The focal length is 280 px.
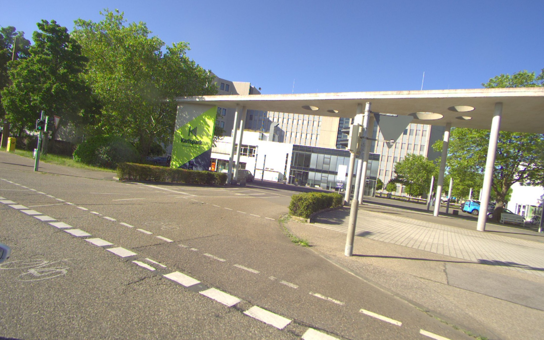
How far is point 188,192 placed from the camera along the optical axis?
55.0 feet

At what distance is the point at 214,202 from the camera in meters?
13.3

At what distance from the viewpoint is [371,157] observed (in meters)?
53.1

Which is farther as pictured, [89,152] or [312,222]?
[89,152]

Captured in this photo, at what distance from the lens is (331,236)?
842 cm

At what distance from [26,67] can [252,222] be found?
2369cm

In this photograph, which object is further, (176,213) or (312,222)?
(312,222)

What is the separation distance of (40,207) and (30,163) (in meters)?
16.2

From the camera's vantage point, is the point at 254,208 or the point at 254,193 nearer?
the point at 254,208

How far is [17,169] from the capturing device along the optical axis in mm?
15695

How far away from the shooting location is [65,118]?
74.0 feet

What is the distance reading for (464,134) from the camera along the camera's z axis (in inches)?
1122

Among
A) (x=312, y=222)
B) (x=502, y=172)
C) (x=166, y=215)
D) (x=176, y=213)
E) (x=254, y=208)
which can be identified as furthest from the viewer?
(x=502, y=172)

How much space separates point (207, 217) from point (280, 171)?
49.1m

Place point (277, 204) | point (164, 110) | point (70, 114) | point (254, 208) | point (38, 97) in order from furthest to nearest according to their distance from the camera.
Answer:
point (164, 110) → point (70, 114) → point (38, 97) → point (277, 204) → point (254, 208)

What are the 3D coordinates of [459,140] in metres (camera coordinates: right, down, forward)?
(20.86, -3.99, 31.38)

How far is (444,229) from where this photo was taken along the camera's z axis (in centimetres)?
1605

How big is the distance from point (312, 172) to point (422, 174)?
71.1ft

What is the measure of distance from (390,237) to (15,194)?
464 inches

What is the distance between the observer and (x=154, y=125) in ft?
116

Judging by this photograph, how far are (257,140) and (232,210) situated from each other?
4875 cm

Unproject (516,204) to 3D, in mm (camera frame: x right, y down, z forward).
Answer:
(37855, 3981, 43470)

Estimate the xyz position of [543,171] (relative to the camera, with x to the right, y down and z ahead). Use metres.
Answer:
(24.86, -0.52, 25.78)
